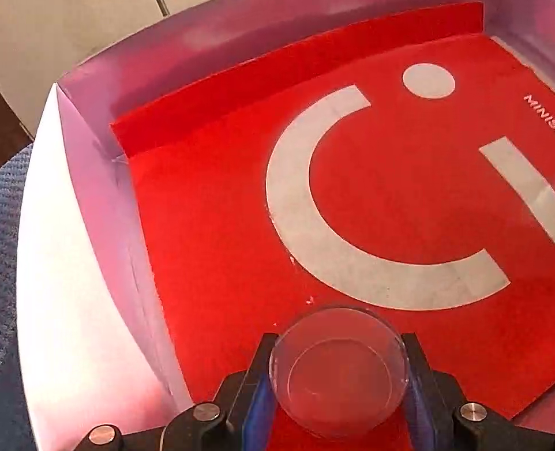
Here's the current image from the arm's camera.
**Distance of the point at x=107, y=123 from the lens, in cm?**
approx. 17.7 cm

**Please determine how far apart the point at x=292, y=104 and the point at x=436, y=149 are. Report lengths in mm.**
approx. 82 mm

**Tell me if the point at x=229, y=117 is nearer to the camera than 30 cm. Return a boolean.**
true

